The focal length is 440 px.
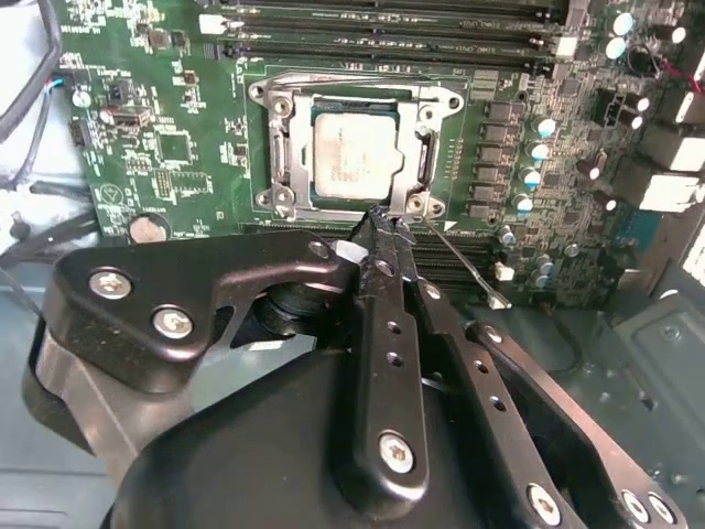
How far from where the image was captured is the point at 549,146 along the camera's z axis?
0.218 metres

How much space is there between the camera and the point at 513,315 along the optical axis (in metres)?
0.266

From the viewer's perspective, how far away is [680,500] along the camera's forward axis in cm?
16.6

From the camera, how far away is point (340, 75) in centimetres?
20.2

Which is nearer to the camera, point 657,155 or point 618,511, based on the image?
point 618,511

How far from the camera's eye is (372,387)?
7.2cm

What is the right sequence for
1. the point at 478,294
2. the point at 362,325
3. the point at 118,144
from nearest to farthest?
the point at 362,325 < the point at 118,144 < the point at 478,294

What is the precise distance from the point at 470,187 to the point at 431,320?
13.9cm

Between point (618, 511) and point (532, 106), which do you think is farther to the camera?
point (532, 106)

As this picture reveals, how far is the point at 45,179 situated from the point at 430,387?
262mm

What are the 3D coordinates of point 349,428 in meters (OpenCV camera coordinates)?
(0.000, 0.025, 0.065)

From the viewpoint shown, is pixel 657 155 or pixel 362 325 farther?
pixel 657 155

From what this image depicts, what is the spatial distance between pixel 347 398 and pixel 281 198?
0.172m

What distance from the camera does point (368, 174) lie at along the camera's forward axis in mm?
221

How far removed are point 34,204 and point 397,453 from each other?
0.942ft

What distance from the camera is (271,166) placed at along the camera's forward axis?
0.223 metres

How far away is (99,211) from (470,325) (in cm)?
22.0

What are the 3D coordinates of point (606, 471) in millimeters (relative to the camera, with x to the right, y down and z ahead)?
(48, 39, 81)

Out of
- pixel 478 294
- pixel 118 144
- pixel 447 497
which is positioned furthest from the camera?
pixel 478 294

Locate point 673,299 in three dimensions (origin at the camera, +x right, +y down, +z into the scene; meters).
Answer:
(0.156, 0.018, 0.208)

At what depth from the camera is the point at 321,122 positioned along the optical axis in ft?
0.680

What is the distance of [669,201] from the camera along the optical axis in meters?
0.201

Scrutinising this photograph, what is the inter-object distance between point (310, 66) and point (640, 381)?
209mm
